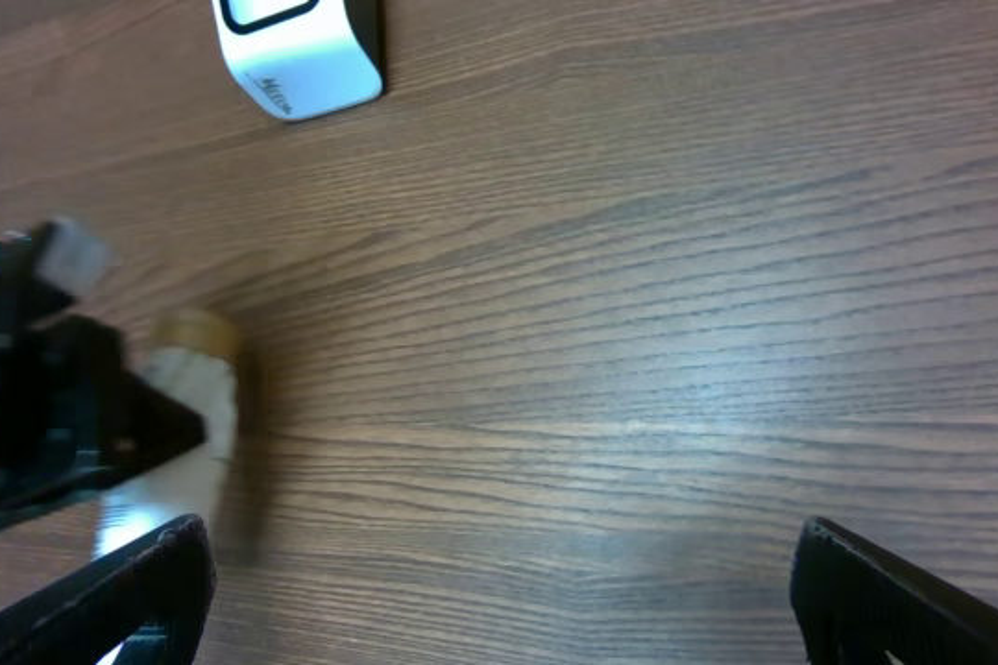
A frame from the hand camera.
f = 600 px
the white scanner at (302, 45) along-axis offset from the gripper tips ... 318 millimetres
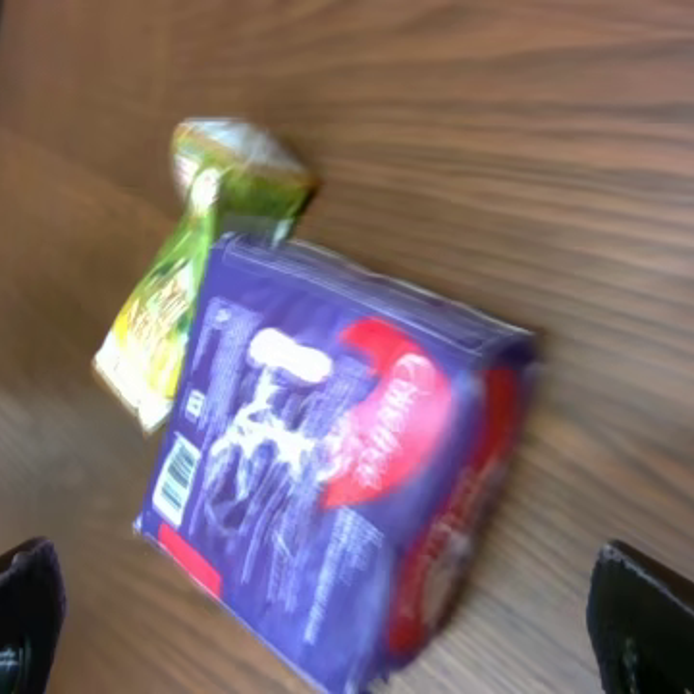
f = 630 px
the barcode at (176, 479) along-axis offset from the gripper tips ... 120 millimetres
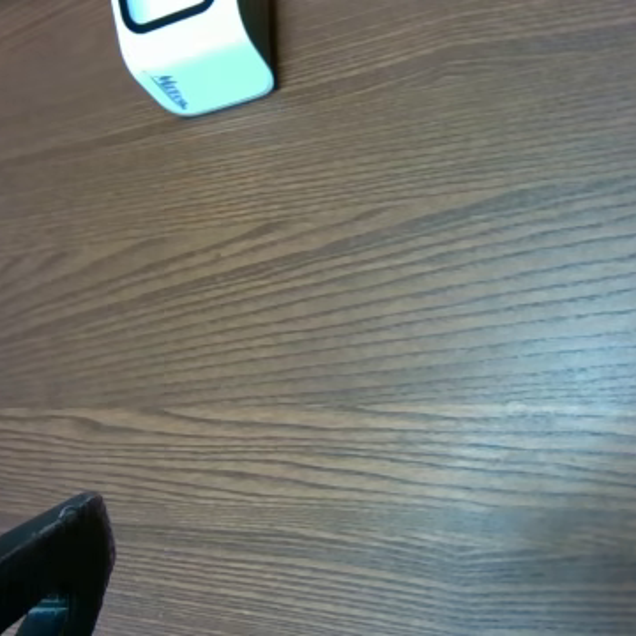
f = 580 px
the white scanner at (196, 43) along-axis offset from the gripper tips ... 318 millimetres
